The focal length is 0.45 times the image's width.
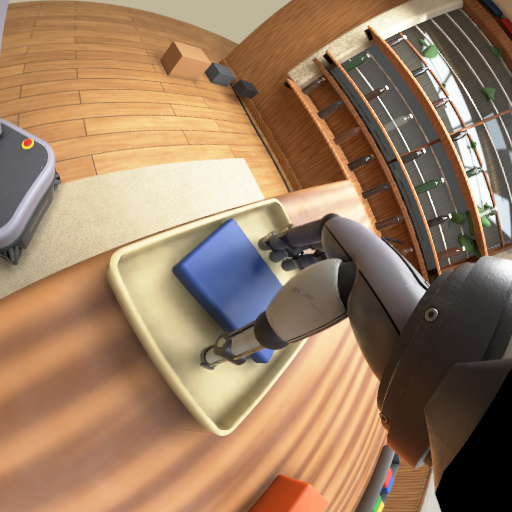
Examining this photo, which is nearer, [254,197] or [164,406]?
[164,406]

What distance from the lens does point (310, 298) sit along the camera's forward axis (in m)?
0.078

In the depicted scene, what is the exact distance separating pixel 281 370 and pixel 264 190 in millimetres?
1646

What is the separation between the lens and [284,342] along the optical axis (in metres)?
0.091

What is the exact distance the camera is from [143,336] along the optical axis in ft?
0.310

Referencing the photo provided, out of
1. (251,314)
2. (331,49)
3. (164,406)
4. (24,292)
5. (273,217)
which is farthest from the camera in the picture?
(331,49)

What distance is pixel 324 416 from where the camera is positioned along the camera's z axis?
195 millimetres

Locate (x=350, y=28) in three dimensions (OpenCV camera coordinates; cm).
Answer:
(78.8, -189.8, 110.5)

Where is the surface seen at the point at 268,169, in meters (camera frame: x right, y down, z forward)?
(0.105, -0.727, 1.827)

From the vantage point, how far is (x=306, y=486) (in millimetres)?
109

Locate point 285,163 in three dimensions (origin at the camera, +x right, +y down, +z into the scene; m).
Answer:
(0.269, -0.845, 1.961)

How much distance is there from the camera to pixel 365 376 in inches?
11.25

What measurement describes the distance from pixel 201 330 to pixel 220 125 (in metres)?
1.790

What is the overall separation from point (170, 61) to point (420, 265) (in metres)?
2.474

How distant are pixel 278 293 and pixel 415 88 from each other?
5.893 ft

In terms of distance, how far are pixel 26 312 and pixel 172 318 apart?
0.275 ft

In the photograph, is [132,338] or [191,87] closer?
[132,338]

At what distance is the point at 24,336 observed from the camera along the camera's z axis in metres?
0.064

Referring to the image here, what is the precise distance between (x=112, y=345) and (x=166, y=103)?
1.653 metres

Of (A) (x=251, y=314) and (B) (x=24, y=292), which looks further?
(A) (x=251, y=314)

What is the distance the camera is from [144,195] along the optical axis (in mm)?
976

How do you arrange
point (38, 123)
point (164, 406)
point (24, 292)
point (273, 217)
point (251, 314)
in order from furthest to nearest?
point (38, 123) → point (273, 217) → point (251, 314) → point (164, 406) → point (24, 292)

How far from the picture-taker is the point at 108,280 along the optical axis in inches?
3.96
